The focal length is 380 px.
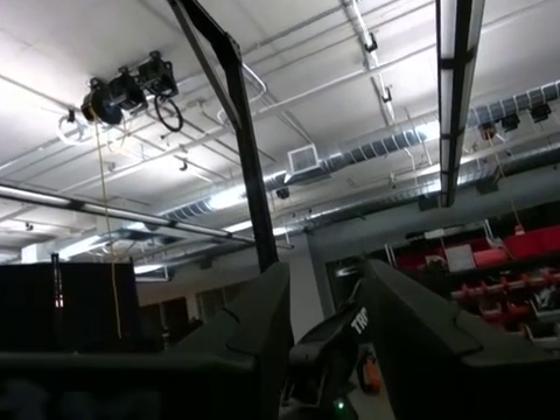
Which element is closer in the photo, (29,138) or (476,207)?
(29,138)

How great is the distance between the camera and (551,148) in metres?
4.21

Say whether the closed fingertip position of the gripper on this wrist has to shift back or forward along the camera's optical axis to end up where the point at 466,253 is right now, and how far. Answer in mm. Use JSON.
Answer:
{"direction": "forward", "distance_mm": 2044}

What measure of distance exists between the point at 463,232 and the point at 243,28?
11.438 feet

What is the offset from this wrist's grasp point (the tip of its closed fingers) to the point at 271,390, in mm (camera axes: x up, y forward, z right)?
(-15, -37, -15)

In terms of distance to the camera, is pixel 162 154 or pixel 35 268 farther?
pixel 162 154

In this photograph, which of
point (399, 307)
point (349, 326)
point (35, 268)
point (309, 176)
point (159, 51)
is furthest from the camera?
point (309, 176)

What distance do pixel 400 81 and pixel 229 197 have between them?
2.22 m

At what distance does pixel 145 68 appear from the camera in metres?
2.65

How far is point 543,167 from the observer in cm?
453.2

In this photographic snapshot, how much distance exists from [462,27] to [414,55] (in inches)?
57.70

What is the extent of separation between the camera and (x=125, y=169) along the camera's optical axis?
382.7cm

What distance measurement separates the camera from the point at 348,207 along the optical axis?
5.02m

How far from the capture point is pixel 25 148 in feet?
10.67

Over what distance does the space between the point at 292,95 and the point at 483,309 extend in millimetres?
2319

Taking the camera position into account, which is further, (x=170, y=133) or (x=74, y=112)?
(x=170, y=133)

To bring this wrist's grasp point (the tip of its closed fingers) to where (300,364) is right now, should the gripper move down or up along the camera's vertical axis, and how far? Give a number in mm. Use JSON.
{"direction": "down", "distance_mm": 172}

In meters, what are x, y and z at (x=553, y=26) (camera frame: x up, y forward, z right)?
(1.487, 2.973, 2.213)

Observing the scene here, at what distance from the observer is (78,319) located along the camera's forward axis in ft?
7.24

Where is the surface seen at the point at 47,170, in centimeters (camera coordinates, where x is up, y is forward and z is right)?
(36.8, 359.4, -219.2)

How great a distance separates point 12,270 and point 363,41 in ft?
9.12

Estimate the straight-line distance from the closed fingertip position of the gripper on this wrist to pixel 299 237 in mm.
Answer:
5347

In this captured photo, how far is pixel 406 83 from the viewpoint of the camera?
3.49m

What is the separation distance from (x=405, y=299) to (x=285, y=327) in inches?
1.09

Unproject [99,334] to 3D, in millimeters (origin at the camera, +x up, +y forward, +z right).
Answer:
(-753, 2297, -1091)

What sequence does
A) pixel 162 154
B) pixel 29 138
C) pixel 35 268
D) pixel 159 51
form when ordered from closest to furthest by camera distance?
pixel 35 268 → pixel 159 51 → pixel 29 138 → pixel 162 154

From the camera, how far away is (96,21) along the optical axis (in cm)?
225.9
